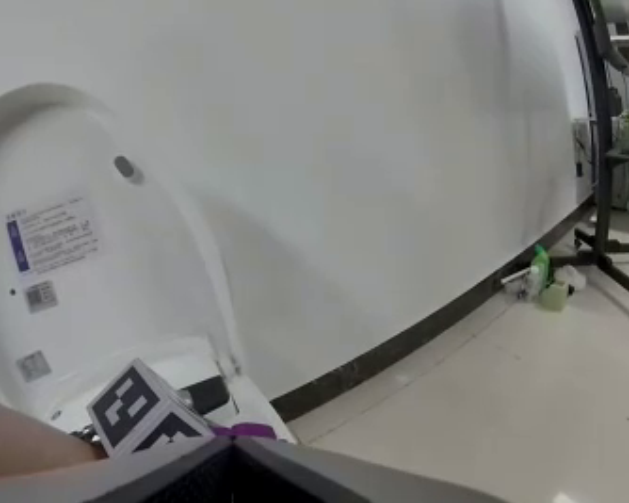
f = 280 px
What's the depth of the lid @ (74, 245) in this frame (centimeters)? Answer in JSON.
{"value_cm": 31.7}
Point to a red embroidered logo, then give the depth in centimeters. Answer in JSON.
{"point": null, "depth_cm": null}
